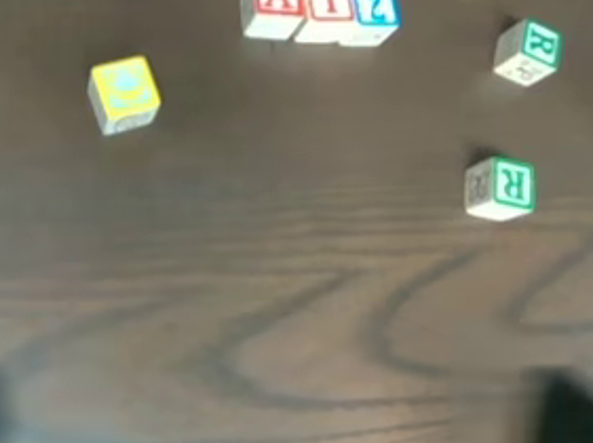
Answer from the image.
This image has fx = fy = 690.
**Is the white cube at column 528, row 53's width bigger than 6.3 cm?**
No

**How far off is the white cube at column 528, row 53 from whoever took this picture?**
Roughly 17.6 in from the viewpoint.

